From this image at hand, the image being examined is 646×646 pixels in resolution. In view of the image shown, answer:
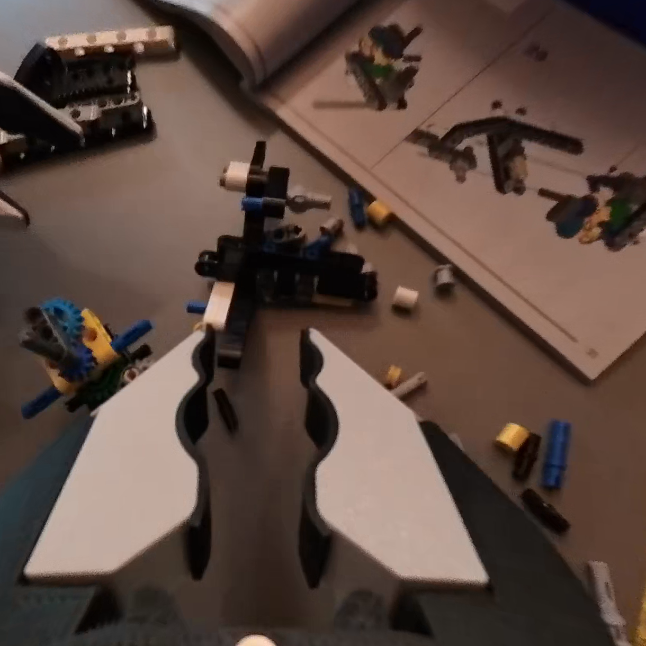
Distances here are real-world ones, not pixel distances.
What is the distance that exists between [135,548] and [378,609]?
37 mm

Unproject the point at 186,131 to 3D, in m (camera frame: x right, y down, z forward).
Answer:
(-0.068, -0.091, 0.209)

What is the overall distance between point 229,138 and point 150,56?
6.9 centimetres

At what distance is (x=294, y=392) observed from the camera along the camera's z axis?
16.8 centimetres

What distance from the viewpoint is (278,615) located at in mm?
141

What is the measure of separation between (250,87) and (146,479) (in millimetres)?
193

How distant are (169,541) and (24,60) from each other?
25.0cm

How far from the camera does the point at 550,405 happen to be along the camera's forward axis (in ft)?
0.55

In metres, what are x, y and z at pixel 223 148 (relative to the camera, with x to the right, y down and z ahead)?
(-0.049, -0.081, 0.206)

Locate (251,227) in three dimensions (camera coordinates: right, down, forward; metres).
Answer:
(-0.028, -0.034, 0.160)

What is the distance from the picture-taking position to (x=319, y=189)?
0.20 meters

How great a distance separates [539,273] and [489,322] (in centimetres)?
2.6

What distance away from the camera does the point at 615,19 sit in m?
0.22

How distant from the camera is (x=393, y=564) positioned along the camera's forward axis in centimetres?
6.3

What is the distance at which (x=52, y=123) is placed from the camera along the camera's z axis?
14.0 cm

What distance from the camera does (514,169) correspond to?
7.75 inches

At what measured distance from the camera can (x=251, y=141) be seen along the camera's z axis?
20.7cm
